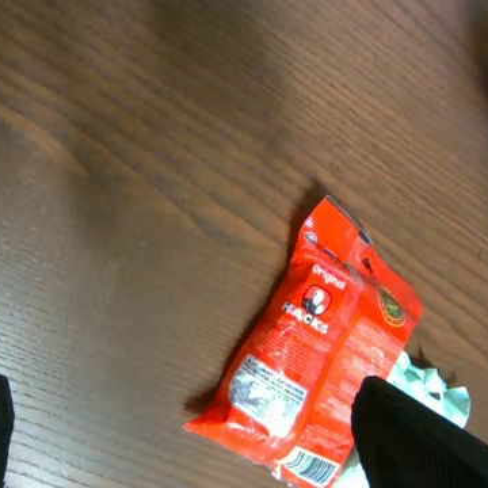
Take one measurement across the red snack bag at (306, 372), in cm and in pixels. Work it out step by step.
Actual span ≈ 15.5 cm
Endpoints: (255, 461), (376, 254)
Span in the image = √((376 − 255)² + (461 − 254)²) = 240 px
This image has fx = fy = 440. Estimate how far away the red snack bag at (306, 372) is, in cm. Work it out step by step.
Distance = focal length × actual span / span in the image = 440 × 15.5 / 240 = 28.4 cm
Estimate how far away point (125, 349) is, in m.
0.264
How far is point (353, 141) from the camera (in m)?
0.301
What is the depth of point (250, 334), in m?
0.285
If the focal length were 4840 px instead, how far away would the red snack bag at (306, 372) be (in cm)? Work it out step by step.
Distance = focal length × actual span / span in the image = 4840 × 15.5 / 240 = 312.6 cm
